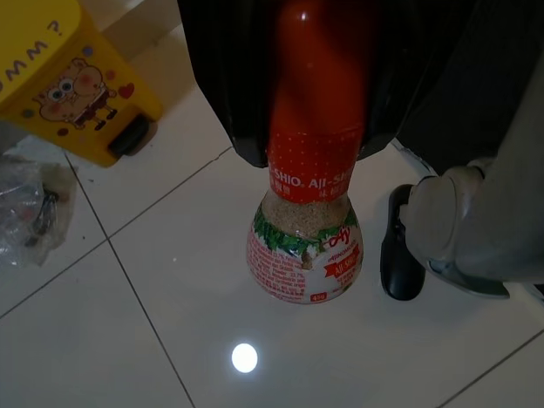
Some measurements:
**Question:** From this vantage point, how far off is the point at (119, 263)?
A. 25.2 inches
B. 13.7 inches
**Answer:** A. 25.2 inches

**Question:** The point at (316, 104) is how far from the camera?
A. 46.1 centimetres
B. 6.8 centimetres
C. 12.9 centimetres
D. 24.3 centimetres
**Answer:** B. 6.8 centimetres

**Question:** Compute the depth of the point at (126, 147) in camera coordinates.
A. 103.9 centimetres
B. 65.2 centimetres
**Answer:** B. 65.2 centimetres

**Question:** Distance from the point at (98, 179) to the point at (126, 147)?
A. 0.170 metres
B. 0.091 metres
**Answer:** B. 0.091 metres

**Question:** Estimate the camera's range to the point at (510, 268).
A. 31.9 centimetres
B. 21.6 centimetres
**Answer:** B. 21.6 centimetres

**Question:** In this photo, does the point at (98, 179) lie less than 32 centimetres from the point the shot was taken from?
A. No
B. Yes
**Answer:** A. No

